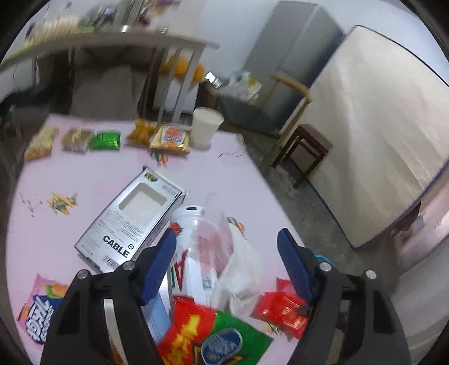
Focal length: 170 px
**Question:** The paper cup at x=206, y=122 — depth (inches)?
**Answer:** Approximately 14.3 in.

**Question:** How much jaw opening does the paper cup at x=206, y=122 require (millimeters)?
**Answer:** Somewhere near 59 mm.

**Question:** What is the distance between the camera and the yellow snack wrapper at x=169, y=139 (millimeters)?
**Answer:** It's 369 mm away.

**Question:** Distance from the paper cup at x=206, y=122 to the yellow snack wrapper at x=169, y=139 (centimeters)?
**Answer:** Estimated: 9.4 cm.

